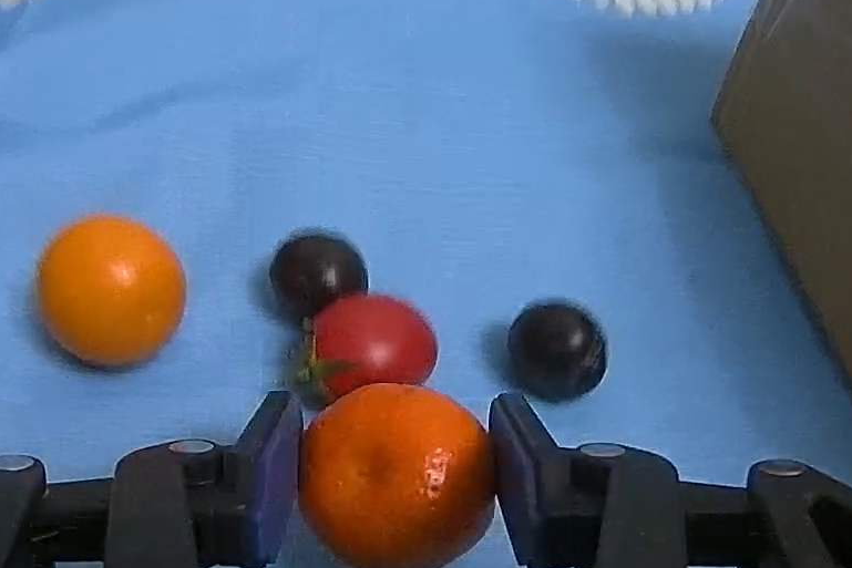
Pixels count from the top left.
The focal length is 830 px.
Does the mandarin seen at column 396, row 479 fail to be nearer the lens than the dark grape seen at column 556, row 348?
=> No
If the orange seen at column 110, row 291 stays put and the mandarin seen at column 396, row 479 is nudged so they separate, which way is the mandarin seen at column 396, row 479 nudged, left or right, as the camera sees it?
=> Right
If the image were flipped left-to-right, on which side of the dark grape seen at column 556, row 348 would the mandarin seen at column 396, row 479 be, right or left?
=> Right
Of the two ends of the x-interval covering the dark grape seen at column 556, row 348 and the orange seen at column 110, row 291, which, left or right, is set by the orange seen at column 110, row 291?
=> Left
